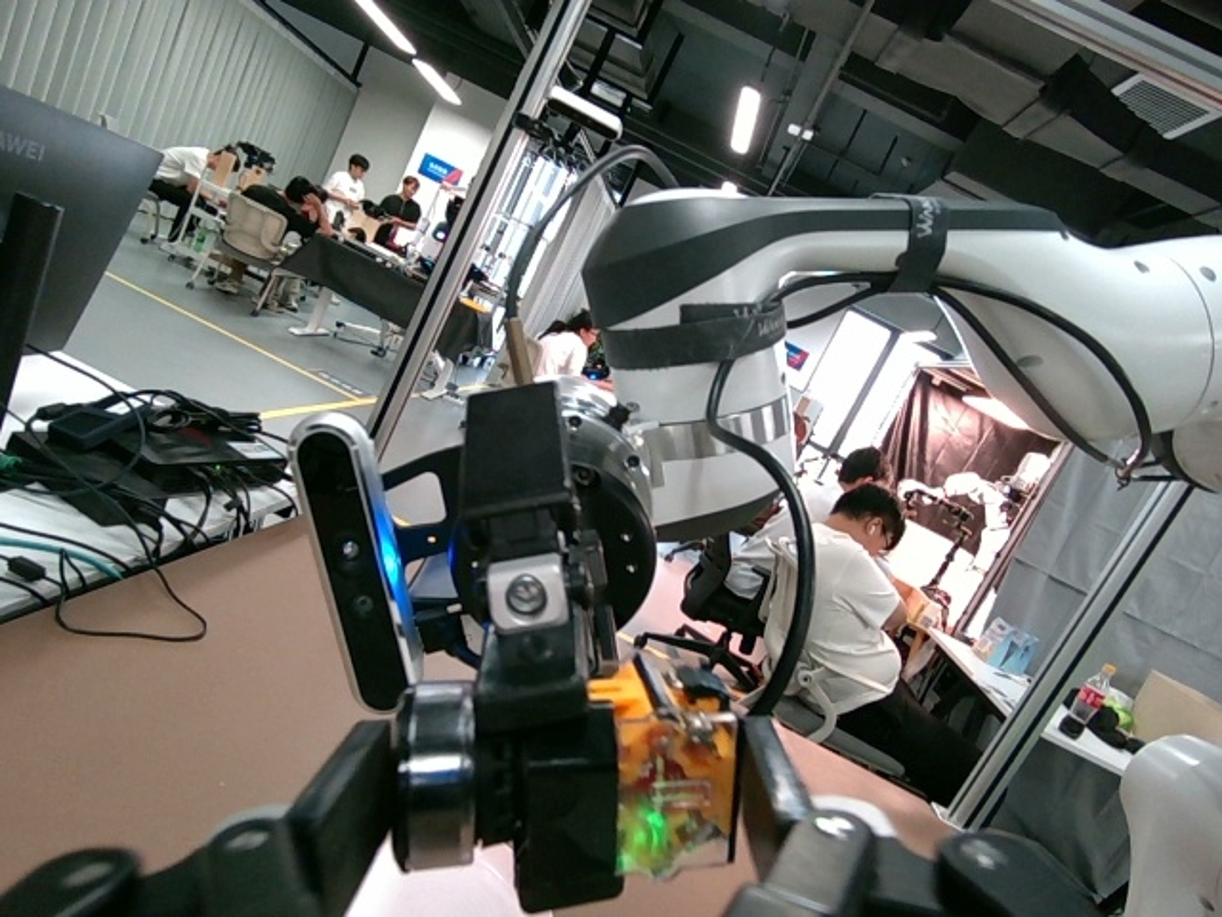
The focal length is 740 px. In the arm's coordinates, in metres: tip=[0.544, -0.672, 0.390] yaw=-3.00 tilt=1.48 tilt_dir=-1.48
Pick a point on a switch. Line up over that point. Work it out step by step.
Switch: pixel (676, 776)
Where the gripper would land: (570, 746)
Gap right in the picture ≈ 0.016 m
Gap up in the picture ≈ -0.022 m
Picture right, in the arm's axes = (cos(yaw), sin(yaw)) = (cos(-3.00), sin(-3.00)) = (-0.990, -0.141)
Picture up, in the arm's axes = (-sin(yaw), cos(yaw)) = (0.141, -0.990)
Move = gap right × picture right + gap up × picture up = 0.016 × (-0.990, -0.141) + (-0.022) × (0.141, -0.990) = (-0.019, 0.020) m
Goal = tip + move = (0.544, -0.672) + (-0.019, 0.020) = (0.525, -0.652) m
Distance to move = √((-0.019)² + 0.020²) = 0.028 m
Lined up before moving (within 0.02 m)? 0.028 ≥ 0.02, so no
